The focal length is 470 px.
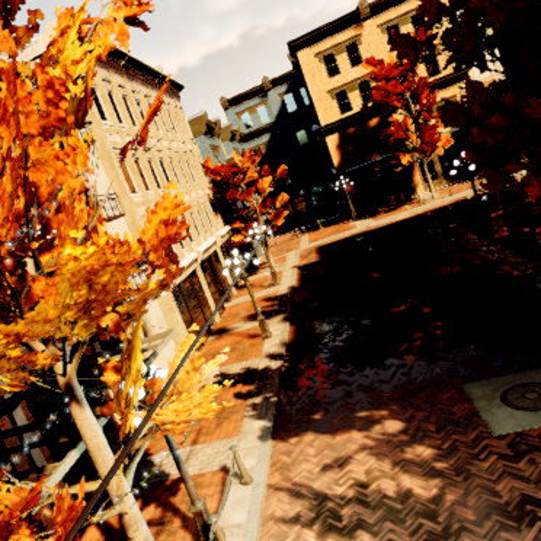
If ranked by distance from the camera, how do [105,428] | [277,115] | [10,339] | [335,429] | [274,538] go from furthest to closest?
[277,115]
[105,428]
[335,429]
[274,538]
[10,339]

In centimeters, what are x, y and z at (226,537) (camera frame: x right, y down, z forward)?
(-85, 488, 845)

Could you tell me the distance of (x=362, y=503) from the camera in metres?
8.56

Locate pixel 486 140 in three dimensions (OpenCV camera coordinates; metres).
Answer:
(5.00, -3.09, 12.05)

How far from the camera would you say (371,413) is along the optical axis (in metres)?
11.3

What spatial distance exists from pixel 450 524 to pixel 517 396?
3.71 metres

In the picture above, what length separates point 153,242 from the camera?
5.43m

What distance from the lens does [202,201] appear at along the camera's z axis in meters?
27.8

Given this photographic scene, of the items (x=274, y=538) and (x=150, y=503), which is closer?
(x=274, y=538)

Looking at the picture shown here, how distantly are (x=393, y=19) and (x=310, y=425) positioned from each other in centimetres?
3509

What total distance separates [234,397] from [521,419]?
739 cm

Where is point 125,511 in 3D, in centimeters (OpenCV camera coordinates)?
(-209, 346, 642)

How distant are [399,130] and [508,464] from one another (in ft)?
94.2

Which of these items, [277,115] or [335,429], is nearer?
[335,429]

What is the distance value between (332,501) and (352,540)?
1026 millimetres

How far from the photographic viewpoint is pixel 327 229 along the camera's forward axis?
40.0 meters

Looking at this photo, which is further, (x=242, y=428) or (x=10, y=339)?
(x=242, y=428)

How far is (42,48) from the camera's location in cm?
1622

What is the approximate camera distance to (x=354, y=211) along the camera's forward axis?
3871cm

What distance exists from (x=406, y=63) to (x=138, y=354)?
34.6 metres

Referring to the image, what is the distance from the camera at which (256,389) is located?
14.2 metres

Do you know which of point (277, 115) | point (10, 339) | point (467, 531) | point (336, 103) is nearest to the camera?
point (10, 339)

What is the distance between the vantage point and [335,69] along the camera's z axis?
38347 millimetres
